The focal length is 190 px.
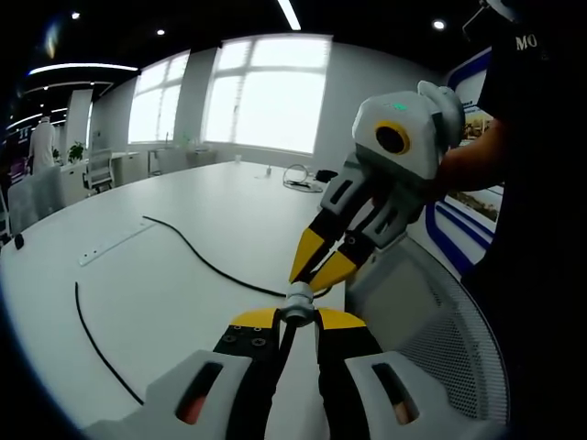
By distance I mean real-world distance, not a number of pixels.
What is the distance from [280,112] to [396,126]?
2591 millimetres

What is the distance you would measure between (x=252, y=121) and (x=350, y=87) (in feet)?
4.57

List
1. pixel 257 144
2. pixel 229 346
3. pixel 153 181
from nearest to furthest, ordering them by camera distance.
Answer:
1. pixel 229 346
2. pixel 153 181
3. pixel 257 144

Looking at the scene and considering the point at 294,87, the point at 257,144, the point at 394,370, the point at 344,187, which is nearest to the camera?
the point at 394,370

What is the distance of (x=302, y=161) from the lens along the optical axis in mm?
2379

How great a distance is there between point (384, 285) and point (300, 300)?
0.26 m

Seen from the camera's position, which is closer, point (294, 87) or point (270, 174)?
point (270, 174)

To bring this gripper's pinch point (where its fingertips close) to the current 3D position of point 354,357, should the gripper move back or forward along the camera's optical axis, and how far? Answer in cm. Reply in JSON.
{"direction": "back", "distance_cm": 5.5}

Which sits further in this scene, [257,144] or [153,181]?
[257,144]

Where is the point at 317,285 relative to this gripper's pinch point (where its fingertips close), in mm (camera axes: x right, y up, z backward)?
(14, 8, -33)

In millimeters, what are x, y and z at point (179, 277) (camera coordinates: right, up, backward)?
(-240, -112, -334)

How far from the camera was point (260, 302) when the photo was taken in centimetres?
32.8

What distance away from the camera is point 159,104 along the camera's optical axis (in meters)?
2.62

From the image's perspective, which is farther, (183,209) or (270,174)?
(270,174)

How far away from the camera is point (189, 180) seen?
1.04m

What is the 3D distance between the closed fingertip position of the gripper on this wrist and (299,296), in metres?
0.01

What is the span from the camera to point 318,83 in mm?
2009

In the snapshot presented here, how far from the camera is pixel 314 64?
1.92 m

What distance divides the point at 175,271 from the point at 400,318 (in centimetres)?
43.3

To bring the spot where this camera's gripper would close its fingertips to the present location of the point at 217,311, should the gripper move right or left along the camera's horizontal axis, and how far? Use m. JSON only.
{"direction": "left", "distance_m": 0.137}

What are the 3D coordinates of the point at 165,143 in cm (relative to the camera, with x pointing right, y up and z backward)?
(-249.3, 150.8, -286.2)

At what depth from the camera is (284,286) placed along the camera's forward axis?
0.38 meters

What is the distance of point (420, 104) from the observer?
0.10 metres

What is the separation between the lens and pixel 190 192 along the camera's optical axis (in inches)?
32.53

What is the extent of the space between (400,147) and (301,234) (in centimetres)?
51.3

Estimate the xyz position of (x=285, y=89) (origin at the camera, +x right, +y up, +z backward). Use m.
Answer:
(-0.142, 1.766, -2.135)

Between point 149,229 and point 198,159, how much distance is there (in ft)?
7.54
